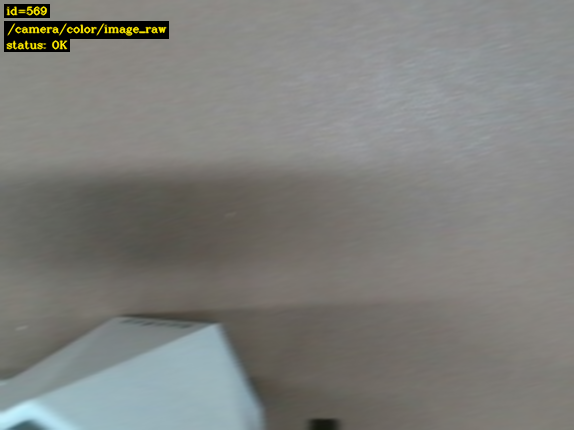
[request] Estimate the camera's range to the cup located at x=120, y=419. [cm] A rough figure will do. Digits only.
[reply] 11
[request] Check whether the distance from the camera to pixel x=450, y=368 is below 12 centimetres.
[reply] No
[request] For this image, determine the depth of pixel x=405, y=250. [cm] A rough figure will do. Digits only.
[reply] 19
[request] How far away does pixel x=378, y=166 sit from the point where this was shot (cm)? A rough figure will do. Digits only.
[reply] 18
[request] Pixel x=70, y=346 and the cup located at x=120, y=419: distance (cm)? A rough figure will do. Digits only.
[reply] 8
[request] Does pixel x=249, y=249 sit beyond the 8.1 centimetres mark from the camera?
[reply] Yes
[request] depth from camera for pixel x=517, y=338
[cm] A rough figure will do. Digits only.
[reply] 19
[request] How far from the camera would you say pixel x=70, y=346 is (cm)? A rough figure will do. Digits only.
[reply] 17
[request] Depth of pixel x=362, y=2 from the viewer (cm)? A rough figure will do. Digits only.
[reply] 18
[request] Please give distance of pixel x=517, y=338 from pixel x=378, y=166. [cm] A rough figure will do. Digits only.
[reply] 7
